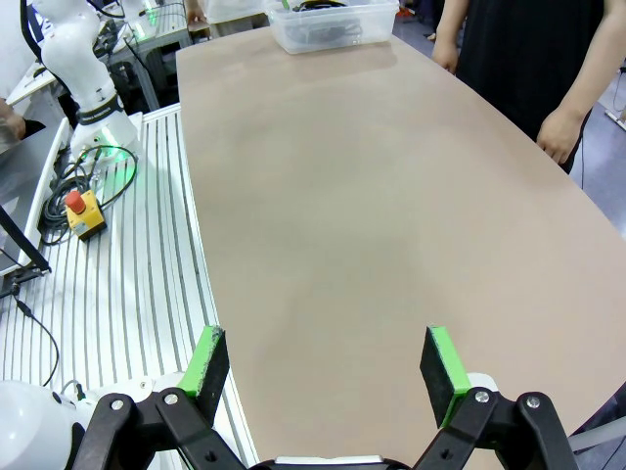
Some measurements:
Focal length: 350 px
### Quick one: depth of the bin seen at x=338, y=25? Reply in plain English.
Somewhere near 744 mm.

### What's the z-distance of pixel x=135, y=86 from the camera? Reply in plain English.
That's 2145 mm.

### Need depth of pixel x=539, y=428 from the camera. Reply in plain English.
Approximately 72 mm.

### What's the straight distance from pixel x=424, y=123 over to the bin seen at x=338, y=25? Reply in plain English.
About 376 mm, straight-line.

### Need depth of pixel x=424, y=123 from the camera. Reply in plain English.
585 mm.

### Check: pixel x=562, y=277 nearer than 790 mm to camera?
yes

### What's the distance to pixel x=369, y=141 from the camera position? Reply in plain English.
Approximately 557 mm.

